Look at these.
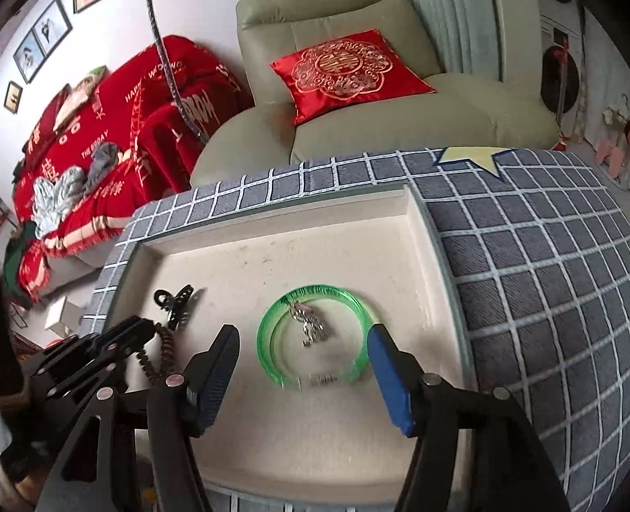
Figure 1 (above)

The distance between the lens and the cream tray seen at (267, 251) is 22.2 centimetres.
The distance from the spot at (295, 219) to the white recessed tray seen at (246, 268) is 6.0 centimetres.
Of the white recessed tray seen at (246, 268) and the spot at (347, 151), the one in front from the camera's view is the white recessed tray seen at (246, 268).
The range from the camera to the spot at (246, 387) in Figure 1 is 15.3 centimetres.
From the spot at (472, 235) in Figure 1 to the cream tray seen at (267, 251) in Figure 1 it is 17.8 centimetres.
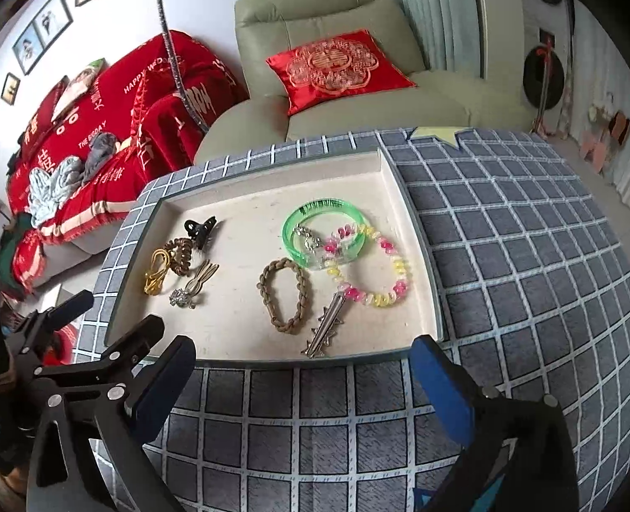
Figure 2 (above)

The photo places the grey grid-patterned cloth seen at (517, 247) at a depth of 18.8 centimetres.
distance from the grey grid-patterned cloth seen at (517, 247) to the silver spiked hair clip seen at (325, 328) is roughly 19.6 centimetres
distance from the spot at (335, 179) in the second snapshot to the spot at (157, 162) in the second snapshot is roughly 73.9 centimetres
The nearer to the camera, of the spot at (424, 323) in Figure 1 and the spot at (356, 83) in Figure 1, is the spot at (424, 323) in Figure 1.
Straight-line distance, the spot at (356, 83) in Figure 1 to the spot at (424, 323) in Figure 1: 66.6 centimetres.
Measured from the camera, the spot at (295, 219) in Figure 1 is 21.9 centimetres away.
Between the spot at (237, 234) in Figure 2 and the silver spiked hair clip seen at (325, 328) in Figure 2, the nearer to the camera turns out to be the silver spiked hair clip seen at (325, 328) in Figure 2.
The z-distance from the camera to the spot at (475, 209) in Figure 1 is 19.9 centimetres.
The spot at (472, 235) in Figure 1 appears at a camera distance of 18.5 centimetres.
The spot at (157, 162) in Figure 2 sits 71.0 centimetres from the camera.
